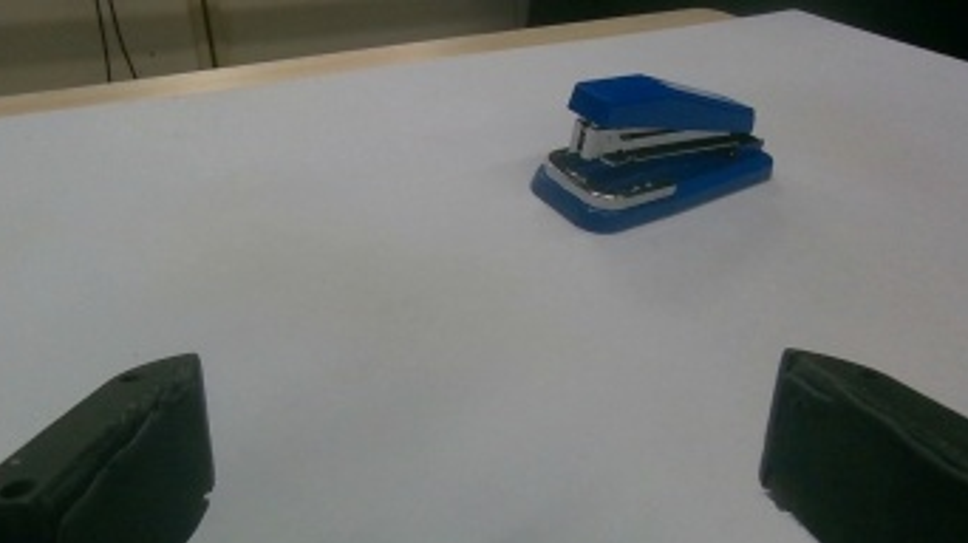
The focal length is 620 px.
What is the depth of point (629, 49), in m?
0.49
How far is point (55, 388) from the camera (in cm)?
19.7
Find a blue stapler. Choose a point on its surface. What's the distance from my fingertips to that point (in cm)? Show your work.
Where the fingertips would meet: at (480, 374), depth ≈ 11.2 cm
Blue stapler: at (663, 151), depth ≈ 29.5 cm
Ahead = object depth - fingertip depth = 29.5 - 11.2 = 18.3 cm
Right of the fingertips ≈ 10.6 cm
Down from the fingertips ≈ -9.7 cm
Total distance = √(ahead² + right² + down²) = √(18.3² + 10.6² + (-9.7)²) = 23.3 cm
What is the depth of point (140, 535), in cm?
7.2
